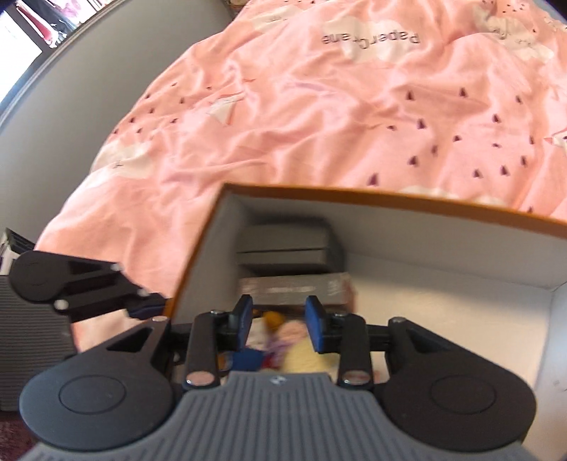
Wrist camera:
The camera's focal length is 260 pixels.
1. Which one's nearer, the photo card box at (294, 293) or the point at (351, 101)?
the photo card box at (294, 293)
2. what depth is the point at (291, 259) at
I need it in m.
0.201m
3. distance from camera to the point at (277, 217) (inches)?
8.7in
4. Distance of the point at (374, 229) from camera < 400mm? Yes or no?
yes
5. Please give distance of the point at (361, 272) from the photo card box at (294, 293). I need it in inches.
2.8in
